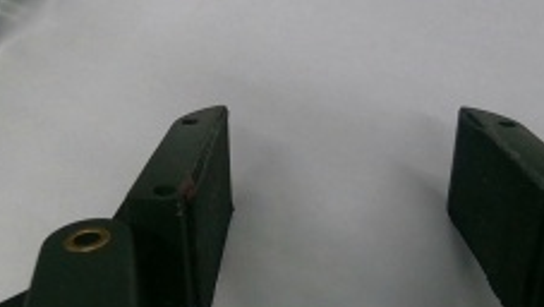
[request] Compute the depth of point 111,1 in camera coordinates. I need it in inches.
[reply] 5.4 inches
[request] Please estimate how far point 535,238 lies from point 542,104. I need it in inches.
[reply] 2.6 inches
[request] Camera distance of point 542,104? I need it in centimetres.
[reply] 11.7 centimetres
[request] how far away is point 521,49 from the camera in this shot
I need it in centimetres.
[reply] 12.5 centimetres
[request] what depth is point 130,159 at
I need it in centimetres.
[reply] 11.5 centimetres
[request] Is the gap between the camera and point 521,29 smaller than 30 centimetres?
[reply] yes
